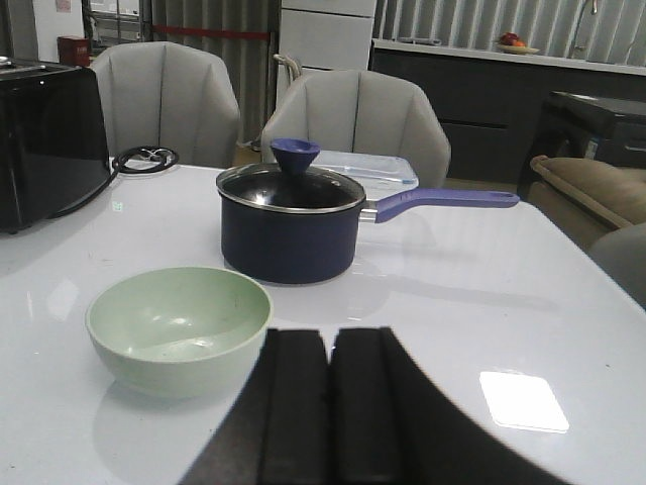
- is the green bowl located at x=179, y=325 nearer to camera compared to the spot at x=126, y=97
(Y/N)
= Y
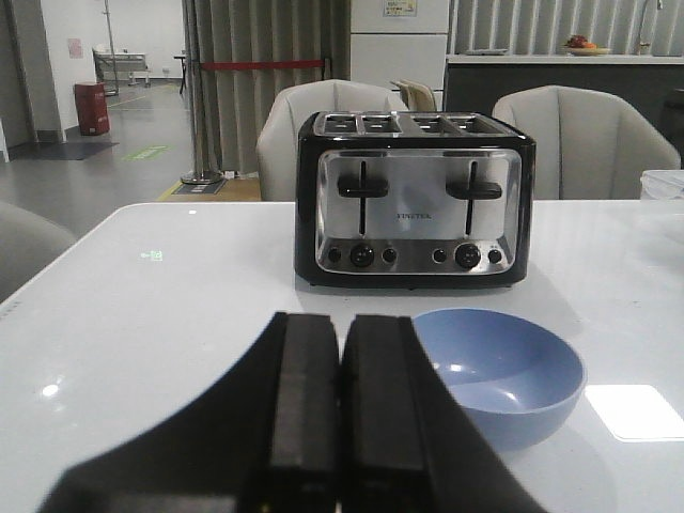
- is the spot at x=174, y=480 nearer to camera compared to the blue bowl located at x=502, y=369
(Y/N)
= Y
